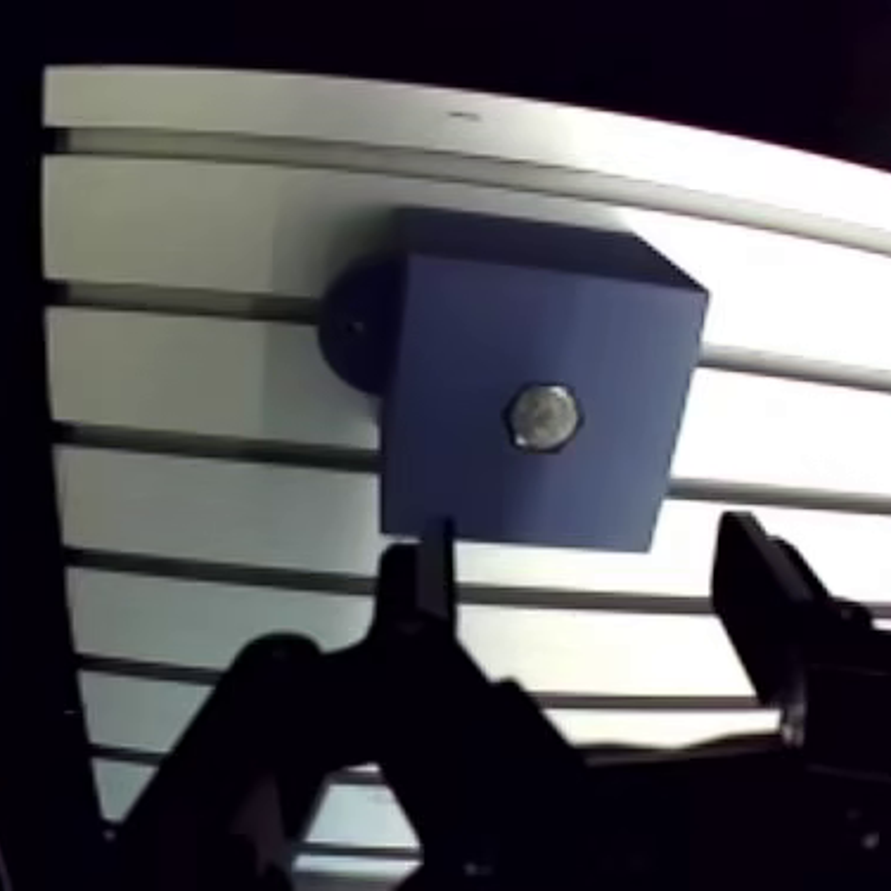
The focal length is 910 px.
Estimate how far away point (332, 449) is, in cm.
31.0
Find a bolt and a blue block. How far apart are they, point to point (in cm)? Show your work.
Bolt: pixel (543, 420), depth ≈ 22.5 cm
Blue block: pixel (484, 451), depth ≈ 22.9 cm
Gap in the image plane ≈ 1.6 cm
Depth gap = 22.9 − 22.5 = 0.4 cm
Distance = √(gap in the image plane² + depth gap²) = √(1.6² + 0.4²) = 1.6 cm
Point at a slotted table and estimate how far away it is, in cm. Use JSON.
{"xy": [214, 235], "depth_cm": 27.2}
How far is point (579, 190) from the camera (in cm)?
27.6
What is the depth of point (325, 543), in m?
0.320
